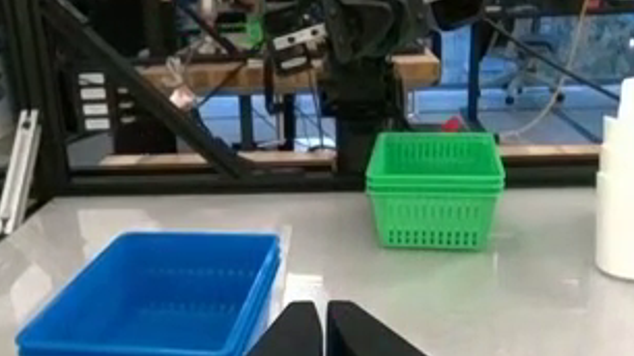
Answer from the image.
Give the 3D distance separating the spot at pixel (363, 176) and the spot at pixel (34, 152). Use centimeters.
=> Just about 37.0 centimeters.
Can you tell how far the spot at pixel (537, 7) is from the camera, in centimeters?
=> Approximately 351.7 centimeters.
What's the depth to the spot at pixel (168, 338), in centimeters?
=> 44.7 centimeters.
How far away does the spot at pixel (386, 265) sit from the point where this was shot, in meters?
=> That's 0.576 meters.
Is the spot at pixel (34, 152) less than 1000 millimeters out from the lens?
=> yes
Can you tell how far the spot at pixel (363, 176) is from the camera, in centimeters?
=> That's 76.6 centimeters.
